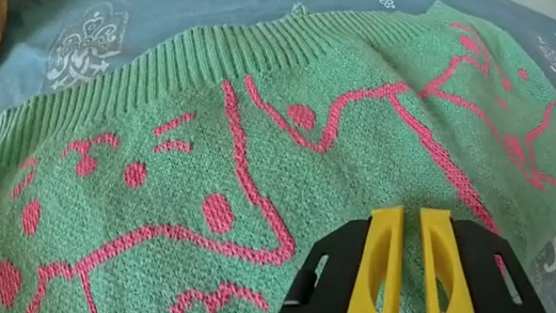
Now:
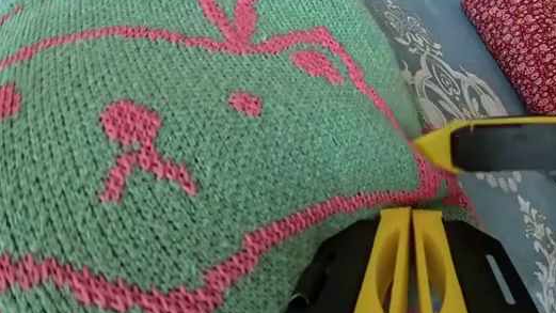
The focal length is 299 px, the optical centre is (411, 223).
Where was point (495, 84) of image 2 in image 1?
out of view
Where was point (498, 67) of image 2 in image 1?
out of view
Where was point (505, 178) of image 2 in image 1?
out of view
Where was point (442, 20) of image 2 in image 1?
out of view
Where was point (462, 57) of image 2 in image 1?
out of view
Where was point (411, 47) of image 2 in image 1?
out of view
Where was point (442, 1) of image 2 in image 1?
out of view
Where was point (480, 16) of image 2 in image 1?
out of view
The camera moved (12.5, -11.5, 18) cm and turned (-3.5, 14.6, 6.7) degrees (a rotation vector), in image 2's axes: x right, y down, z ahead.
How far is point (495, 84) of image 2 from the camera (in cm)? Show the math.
In image 1: out of view, so can't triangulate
Estimated depth ≈ 50.3 cm
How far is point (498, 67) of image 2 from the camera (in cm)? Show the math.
In image 1: out of view, so can't triangulate
Estimated depth ≈ 54.8 cm
